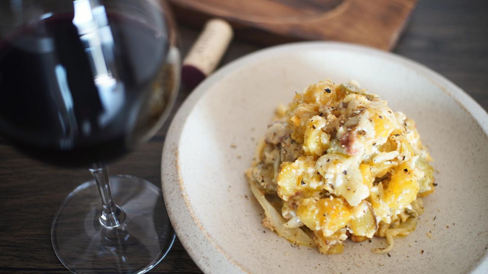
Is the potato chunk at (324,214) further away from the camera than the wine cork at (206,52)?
No.
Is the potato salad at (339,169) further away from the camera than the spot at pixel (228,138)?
No.
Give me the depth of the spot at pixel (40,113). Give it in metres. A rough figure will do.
The spot at pixel (40,113) sits about 0.24 m away.
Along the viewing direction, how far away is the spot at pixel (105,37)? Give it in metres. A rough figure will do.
Roughly 0.25 m from the viewpoint.
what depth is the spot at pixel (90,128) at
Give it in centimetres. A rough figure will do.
Maybe 25 cm.
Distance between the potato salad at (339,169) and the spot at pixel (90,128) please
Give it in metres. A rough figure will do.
That's roughly 0.11 m.
